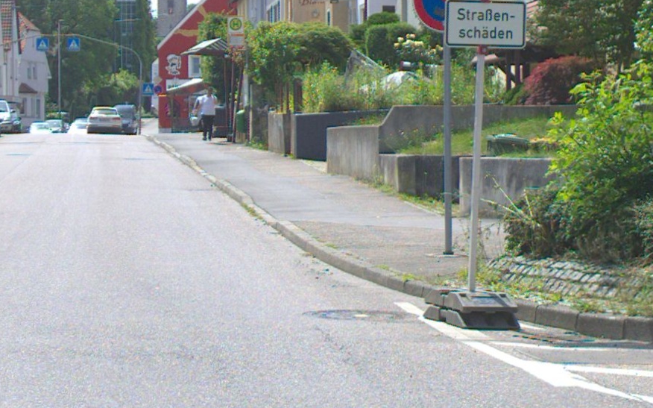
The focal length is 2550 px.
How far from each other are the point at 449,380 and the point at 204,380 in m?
1.29

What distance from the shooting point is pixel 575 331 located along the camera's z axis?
56.3ft

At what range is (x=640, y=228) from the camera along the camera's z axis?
1813 centimetres

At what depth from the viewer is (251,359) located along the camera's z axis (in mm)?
14580

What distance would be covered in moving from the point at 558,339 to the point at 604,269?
1.68m

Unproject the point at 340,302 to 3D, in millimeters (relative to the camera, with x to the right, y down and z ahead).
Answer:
(104, 717, 18821)

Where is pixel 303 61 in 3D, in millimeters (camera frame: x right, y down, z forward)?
(-617, -3819, 68924)

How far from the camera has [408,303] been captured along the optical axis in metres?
18.7

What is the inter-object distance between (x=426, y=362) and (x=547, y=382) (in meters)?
1.29

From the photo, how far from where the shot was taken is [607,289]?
58.6 feet

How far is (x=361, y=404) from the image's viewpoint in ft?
40.4

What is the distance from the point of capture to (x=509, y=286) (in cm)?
1848

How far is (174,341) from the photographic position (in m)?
15.5

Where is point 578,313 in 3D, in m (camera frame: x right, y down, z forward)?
(1.72, 0.74, 17.45)

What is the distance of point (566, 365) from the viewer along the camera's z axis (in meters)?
14.4

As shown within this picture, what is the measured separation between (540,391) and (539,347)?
8.77 ft
